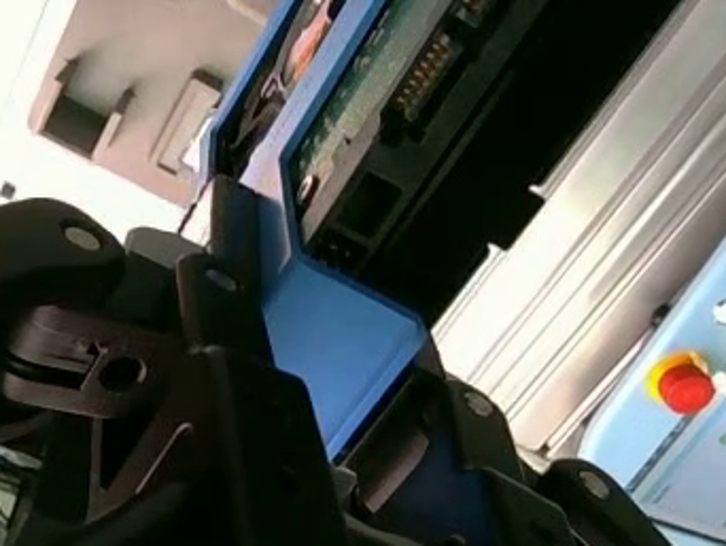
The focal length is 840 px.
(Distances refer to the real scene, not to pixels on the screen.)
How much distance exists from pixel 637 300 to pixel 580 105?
17.89 inches

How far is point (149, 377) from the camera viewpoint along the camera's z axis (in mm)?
107

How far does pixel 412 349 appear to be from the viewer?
0.132 metres

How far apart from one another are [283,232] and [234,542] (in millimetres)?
69

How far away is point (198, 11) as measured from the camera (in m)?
0.436

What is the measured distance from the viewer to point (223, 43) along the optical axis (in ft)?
1.458

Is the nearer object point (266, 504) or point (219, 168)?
point (266, 504)

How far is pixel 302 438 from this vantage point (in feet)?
0.294

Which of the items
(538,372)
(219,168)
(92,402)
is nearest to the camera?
(92,402)

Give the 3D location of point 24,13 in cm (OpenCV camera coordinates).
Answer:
(-17.9, -13.8, 43.4)

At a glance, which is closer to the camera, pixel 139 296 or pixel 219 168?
pixel 139 296

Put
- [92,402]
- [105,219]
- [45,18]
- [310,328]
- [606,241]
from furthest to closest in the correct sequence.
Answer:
[606,241] → [105,219] → [45,18] → [310,328] → [92,402]

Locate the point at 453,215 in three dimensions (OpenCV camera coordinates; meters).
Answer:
(0.013, -0.009, 0.131)

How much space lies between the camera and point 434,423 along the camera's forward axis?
125mm

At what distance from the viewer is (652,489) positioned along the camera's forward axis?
57.7 centimetres

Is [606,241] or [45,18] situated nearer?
[45,18]

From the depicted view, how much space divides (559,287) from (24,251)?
478mm

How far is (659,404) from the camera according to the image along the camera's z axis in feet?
1.778

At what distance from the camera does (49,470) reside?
1219mm

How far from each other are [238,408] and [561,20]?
72 mm

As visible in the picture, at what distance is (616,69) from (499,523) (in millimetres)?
65

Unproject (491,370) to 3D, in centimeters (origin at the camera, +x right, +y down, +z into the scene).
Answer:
(8.3, 6.5, 56.8)

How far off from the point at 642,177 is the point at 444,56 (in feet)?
1.382
